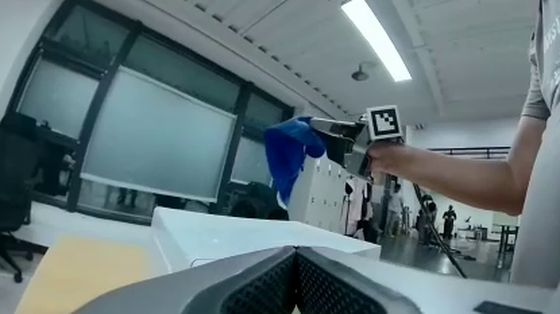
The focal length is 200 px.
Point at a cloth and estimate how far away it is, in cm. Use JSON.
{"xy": [290, 139], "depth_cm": 45.6}
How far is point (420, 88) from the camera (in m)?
2.81
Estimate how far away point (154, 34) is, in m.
2.10
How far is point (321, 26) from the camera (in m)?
2.12
